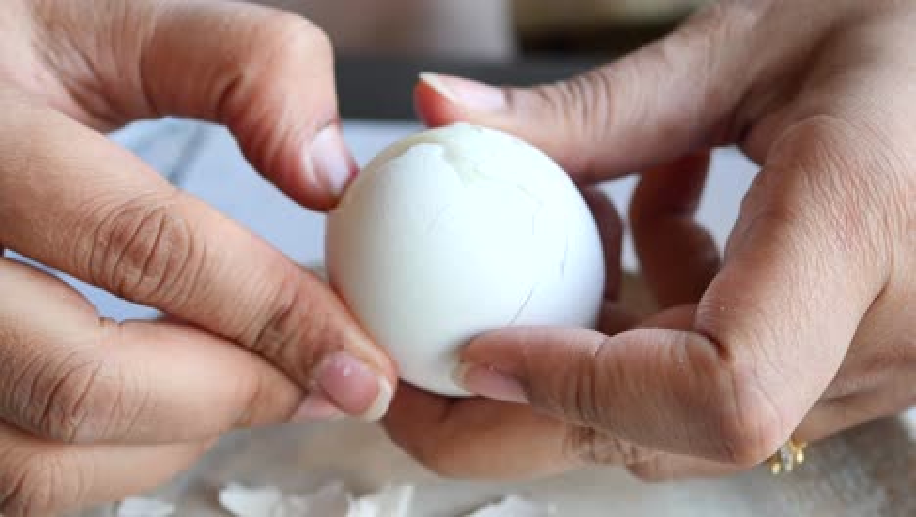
I want to know how far the white egg near (462,247) is from point (562,94).
=> 2.1 inches
How far do you reckon point (460,234) is from point (826,292)?
=> 2.3 inches
Can you tell how far the white egg near (462,247) is from the camera?
=> 9.8 inches
Depth of point (562,94) from the viewer?
=> 11.4 inches
How far is point (826,292) from where the picture was taken?
=> 9.2 inches
Report the depth value at point (288,104).
=> 10.8 inches
